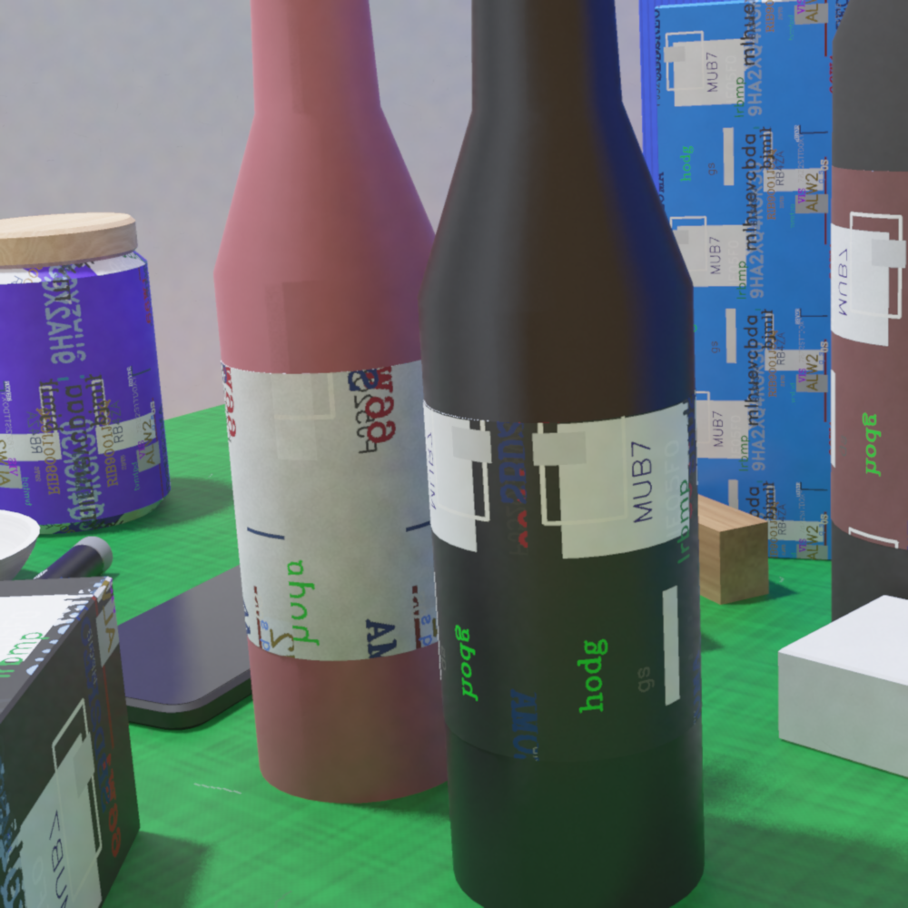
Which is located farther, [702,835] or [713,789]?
[713,789]

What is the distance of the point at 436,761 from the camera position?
42.2 cm

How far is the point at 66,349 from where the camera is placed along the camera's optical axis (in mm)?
655

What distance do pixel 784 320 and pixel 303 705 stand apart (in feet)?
0.813

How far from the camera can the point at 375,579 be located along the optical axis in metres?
0.403

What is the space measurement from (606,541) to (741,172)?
0.267 m

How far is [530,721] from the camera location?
34.2 centimetres

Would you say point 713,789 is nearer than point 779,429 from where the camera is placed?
Yes

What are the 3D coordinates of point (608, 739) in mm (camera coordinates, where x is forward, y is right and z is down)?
(341, 33, 61)

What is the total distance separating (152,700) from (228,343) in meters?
0.127

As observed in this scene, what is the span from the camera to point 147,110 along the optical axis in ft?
3.689

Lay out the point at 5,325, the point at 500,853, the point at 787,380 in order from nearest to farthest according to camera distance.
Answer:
the point at 500,853 → the point at 787,380 → the point at 5,325

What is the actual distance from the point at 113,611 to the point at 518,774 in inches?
4.44

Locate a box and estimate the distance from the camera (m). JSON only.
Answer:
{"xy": [755, 249], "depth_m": 0.565}

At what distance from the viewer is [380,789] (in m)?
0.416

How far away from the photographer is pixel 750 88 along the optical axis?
1.810 ft

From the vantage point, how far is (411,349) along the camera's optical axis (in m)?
0.396

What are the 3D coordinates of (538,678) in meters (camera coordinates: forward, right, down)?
(0.338, 0.018, 0.048)
